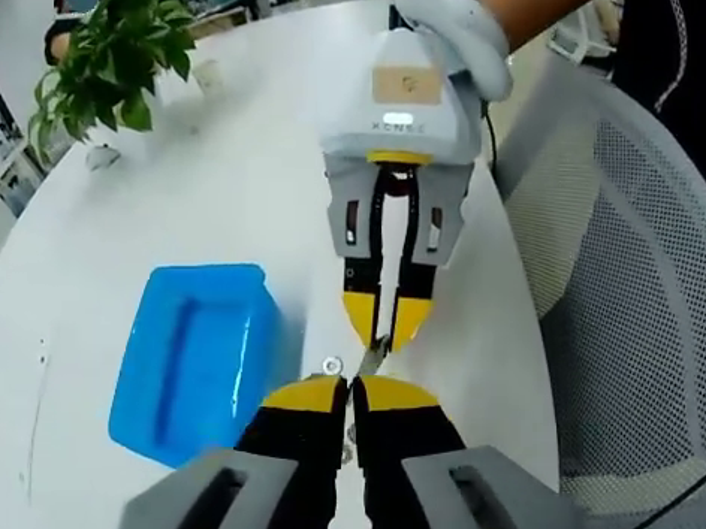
If I'm looking through this camera, how far away is the spot at (563, 307)?

It's about 27.2 centimeters away.

camera to the spot at (208, 206) distance pls

Looks like 37.9 centimeters.

Length of the straight line joining the spot at (563, 307) and the spot at (208, 206)?

approx 43.6 centimeters

